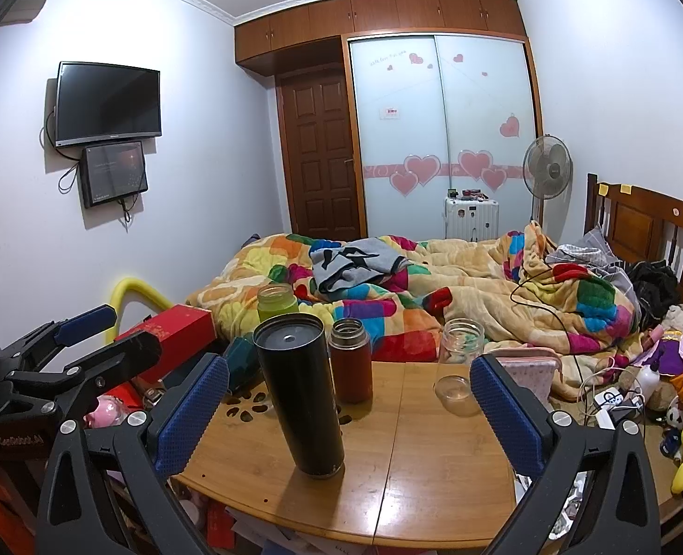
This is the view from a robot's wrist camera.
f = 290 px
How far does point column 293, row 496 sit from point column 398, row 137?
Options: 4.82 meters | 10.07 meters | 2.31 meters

2.31 meters

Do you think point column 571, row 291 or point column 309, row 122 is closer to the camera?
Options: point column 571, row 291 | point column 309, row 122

point column 571, row 291

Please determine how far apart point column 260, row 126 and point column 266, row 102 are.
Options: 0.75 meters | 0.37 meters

0.37 meters

